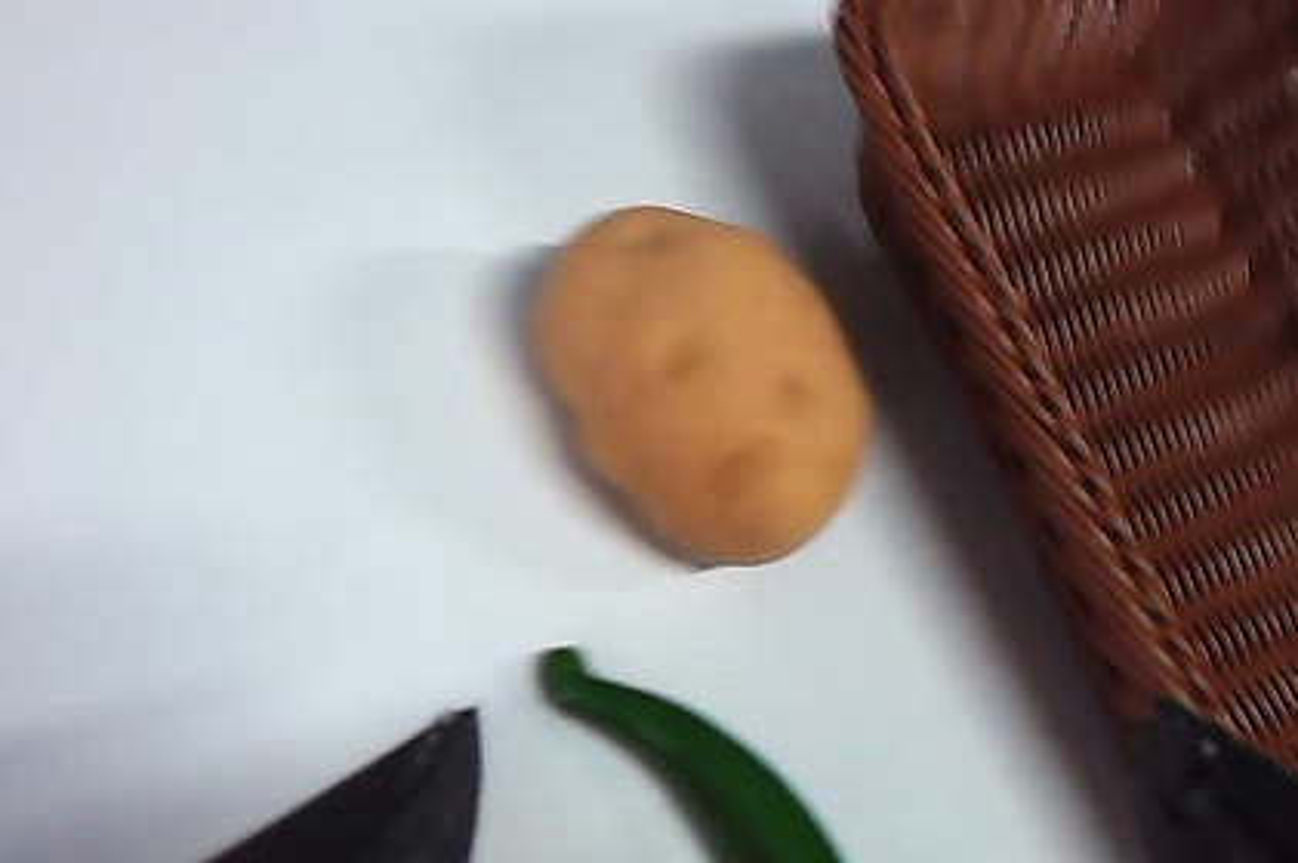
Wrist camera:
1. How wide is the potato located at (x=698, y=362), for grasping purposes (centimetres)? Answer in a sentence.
A gripper closing on the potato located at (x=698, y=362) needs an opening of about 8.7 centimeters.
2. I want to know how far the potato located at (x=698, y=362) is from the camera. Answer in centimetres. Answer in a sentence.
The potato located at (x=698, y=362) lies at roughly 30.8 centimeters from the camera.
